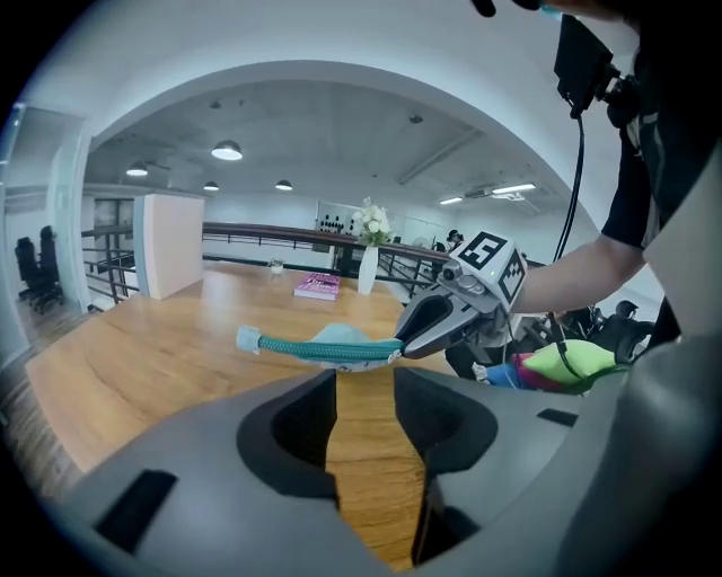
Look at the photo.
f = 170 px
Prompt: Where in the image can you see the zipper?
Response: 322,352

